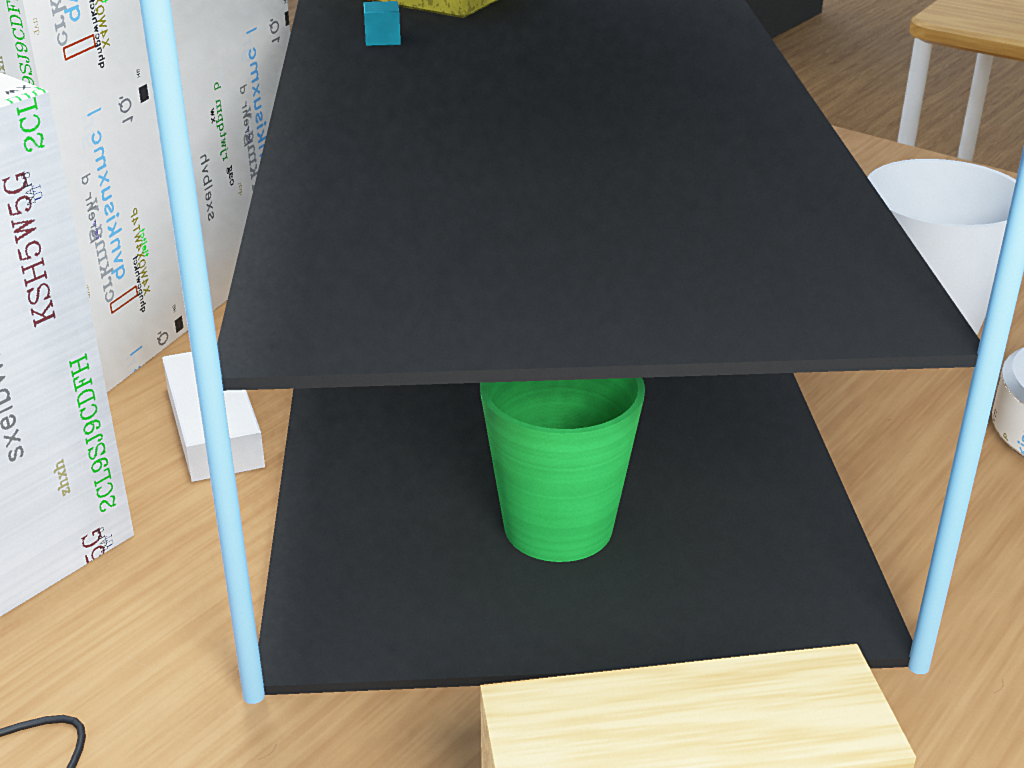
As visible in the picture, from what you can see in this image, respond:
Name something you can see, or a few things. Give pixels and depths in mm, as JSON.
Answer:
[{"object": "block", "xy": [382, 23], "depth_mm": 728}]

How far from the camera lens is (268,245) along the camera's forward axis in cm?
53.2

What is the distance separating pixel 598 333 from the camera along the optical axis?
1.560 ft

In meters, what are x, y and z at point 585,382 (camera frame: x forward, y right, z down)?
(0.602, 0.033, -0.001)

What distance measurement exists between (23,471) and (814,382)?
406 mm

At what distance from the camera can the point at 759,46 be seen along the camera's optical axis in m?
0.74

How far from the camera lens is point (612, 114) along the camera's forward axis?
65.1 centimetres

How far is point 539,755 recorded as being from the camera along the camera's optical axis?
1.366 feet

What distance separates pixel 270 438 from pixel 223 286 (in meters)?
0.15

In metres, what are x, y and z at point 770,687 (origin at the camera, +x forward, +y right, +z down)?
(0.441, 0.085, 0.100)

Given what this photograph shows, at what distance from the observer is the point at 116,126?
0.67 meters

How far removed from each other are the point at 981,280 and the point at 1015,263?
0.30m

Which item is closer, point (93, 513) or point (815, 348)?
point (815, 348)

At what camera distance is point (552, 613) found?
564 mm

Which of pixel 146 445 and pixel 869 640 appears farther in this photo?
pixel 146 445

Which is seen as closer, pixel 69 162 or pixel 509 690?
pixel 509 690

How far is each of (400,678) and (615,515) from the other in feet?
0.41

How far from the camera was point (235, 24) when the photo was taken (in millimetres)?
743
